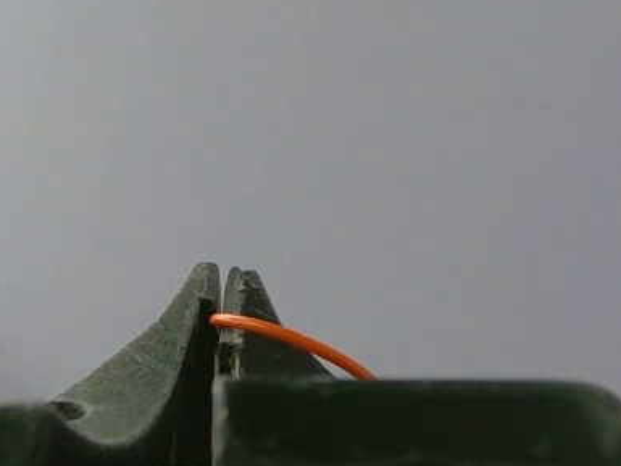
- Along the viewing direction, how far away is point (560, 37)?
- I'd estimate 630 mm.
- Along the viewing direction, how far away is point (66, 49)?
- I'd estimate 757 mm.
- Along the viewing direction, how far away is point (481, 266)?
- I'd estimate 670 mm.
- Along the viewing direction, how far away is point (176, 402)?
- I'd estimate 81 mm.
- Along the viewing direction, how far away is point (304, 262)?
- I'd estimate 713 mm.
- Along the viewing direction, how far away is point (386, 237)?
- I'd estimate 689 mm.
